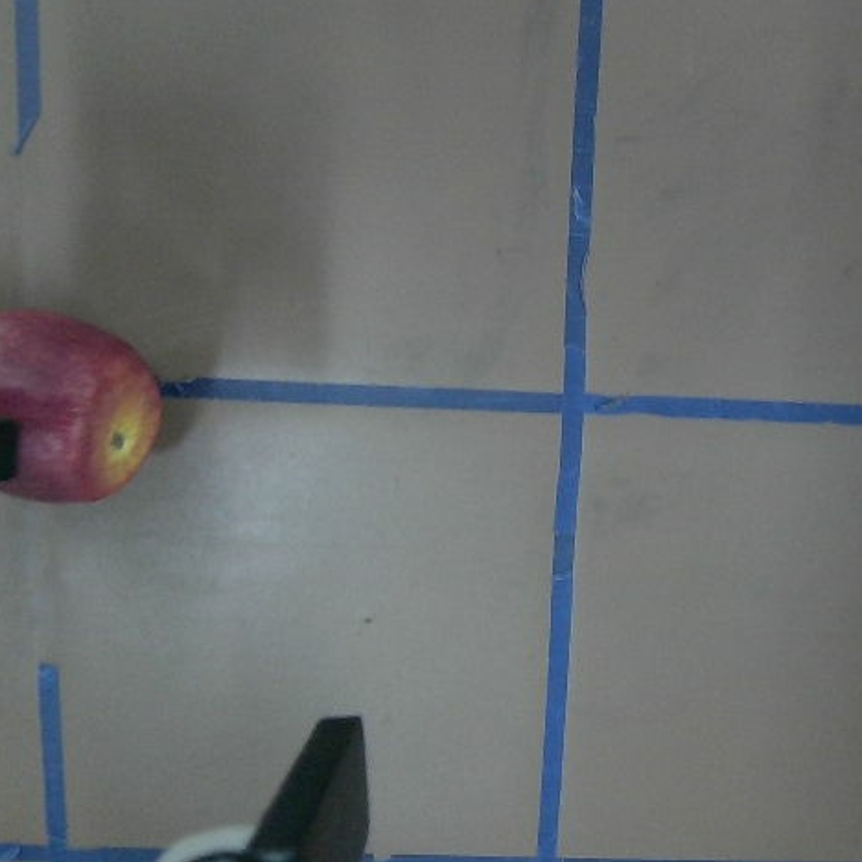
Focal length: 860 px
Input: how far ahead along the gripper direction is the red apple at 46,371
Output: 18.5 cm
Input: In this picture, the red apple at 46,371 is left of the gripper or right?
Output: left
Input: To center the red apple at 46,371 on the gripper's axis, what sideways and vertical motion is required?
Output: left 21.4 cm, then up 5.8 cm
